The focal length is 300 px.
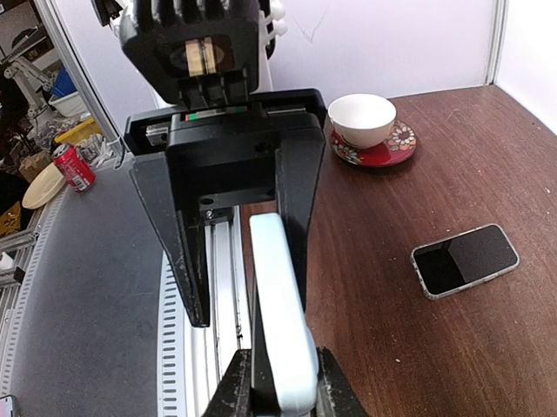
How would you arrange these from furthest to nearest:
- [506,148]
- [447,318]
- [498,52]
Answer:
[498,52]
[506,148]
[447,318]

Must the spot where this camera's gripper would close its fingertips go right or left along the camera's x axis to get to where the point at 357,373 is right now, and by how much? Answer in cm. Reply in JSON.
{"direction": "right", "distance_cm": 7.9}

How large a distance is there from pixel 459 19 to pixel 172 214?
31.22 inches

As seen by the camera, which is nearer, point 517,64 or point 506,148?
point 506,148

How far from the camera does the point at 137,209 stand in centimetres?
51.1

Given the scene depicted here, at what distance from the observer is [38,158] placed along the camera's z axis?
2156 millimetres

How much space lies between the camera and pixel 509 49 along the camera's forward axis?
538 millimetres

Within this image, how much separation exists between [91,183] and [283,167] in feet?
2.155

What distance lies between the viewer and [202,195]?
166mm

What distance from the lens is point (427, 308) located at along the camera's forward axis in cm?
30.8

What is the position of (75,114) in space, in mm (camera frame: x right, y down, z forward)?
(-628, -280, 711)

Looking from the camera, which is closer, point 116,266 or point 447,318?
point 447,318

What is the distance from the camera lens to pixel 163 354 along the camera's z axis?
0.322 metres

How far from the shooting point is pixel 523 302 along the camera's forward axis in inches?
10.82

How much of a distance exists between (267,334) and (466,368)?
0.308 m

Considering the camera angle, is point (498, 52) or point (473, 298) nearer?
point (473, 298)

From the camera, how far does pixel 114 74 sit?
20.70 inches

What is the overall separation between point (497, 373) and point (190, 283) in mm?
341

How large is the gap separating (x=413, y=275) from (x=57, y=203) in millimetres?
773

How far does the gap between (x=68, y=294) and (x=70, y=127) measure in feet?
1.849

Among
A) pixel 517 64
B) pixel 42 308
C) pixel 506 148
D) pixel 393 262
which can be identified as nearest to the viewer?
pixel 393 262

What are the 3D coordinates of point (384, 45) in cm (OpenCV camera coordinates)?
(23.2, -36.9, 58.1)

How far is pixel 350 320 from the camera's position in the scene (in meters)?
0.321

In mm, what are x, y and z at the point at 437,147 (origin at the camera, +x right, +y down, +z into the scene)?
(282, -108, 483)

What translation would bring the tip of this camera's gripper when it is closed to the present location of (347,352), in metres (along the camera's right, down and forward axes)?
(0.070, 0.107, 0.204)

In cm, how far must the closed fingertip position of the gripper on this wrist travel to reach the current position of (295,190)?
6.8

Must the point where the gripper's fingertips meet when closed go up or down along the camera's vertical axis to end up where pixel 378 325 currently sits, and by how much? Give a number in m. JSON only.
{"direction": "down", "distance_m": 0.082}
